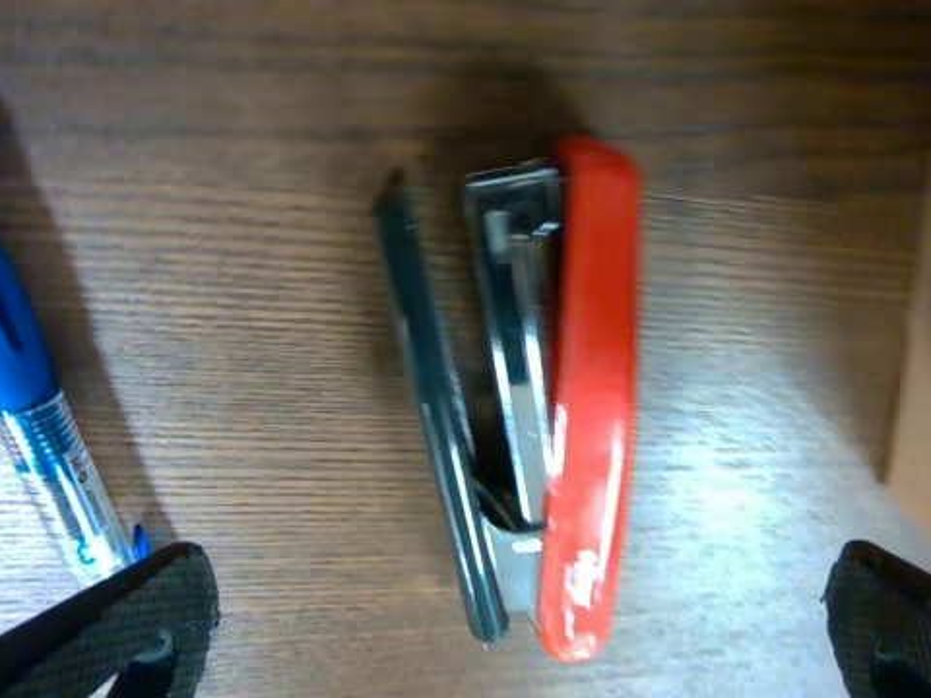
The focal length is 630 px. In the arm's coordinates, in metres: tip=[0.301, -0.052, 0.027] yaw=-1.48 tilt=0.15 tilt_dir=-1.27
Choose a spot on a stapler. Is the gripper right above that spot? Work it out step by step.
Stapler: pixel (534, 505)
Going straight down, the gripper lands at: (506, 480)
Error right in the image ≈ 0.005 m
Error up in the image ≈ -0.005 m
Image right, in the arm's axes = (cos(yaw), sin(yaw)) = (cos(-1.48), sin(-1.48)) = (0.091, -0.996)
Image up, in the arm's axes = (-sin(yaw), cos(yaw)) = (0.996, 0.091)
Move = error right * image right + error up * image up = 0.005 * (0.091, -0.996) + (-0.005) * (0.996, 0.091) = (-0.005, -0.005) m
Goal = tip + move = (0.301, -0.052) + (-0.005, -0.005) = (0.296, -0.057) m
Length of the move = sqrt((-0.005)^2 + (-0.005)^2) = 0.007 m
Lined up (within 0.02 m)? 0.007 < 0.02, so yes
